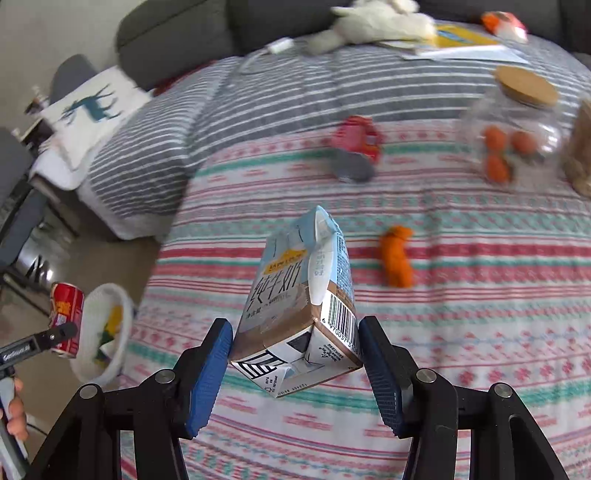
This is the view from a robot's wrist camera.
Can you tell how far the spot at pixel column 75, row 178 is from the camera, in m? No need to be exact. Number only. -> 0.64
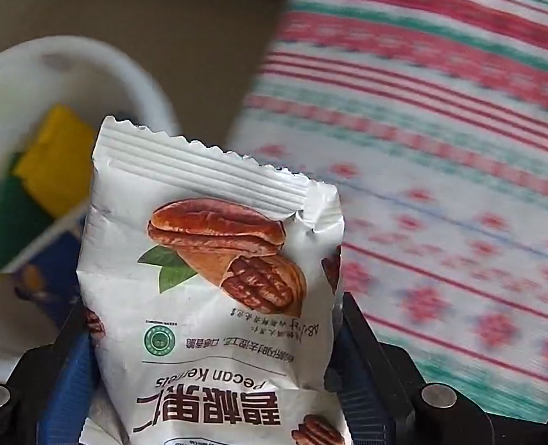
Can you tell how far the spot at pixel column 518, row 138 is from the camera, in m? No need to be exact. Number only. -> 0.17
